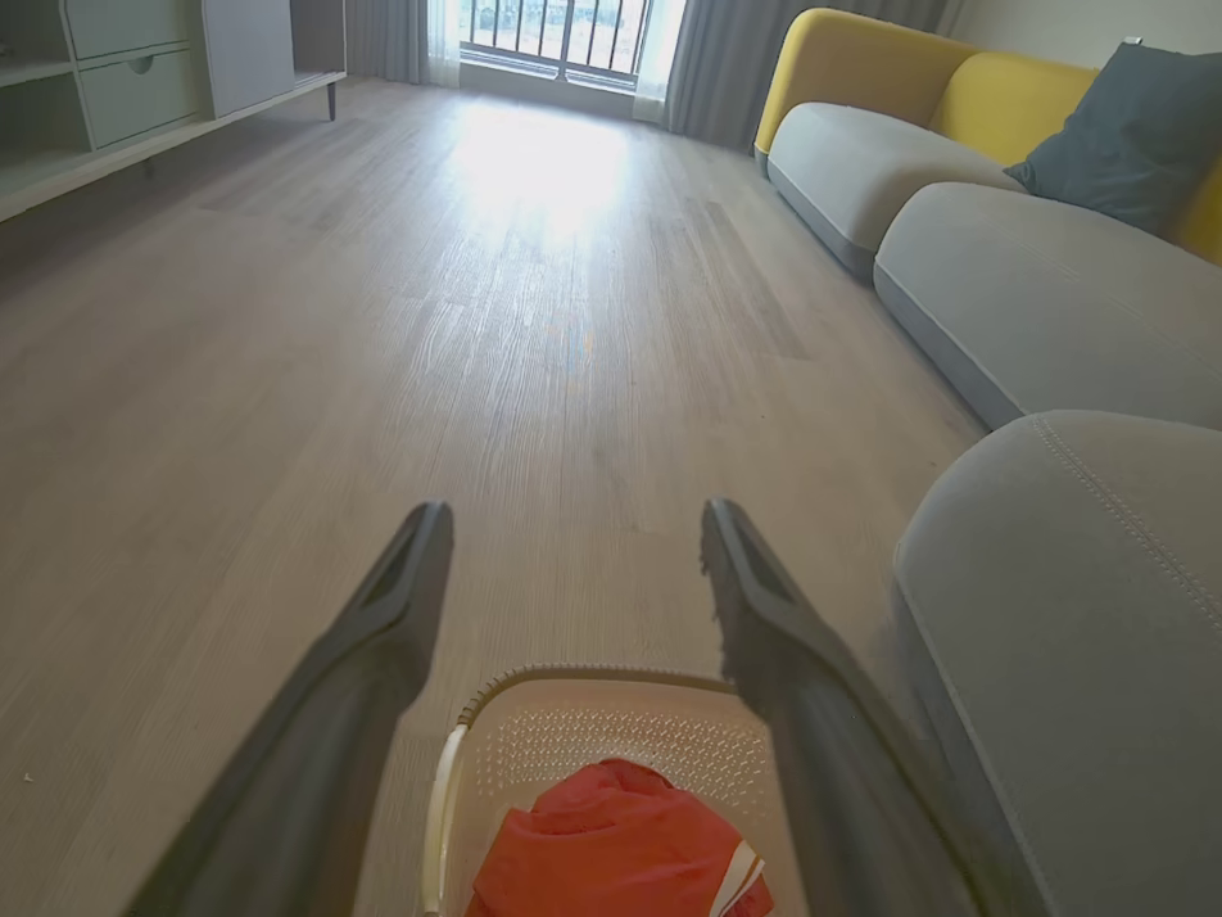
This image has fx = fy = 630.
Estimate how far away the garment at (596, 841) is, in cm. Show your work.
Physical span ~ 18.1 cm
Edge pixels: (494, 841), (743, 841)
Apparent span = 743 - 494 = 249 px
Distance = focal length * physical span / apparent span = 630 * 18.1 / 249 = 45.8 cm
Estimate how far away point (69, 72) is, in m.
0.996
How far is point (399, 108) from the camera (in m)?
2.545
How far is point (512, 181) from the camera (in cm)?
199.9
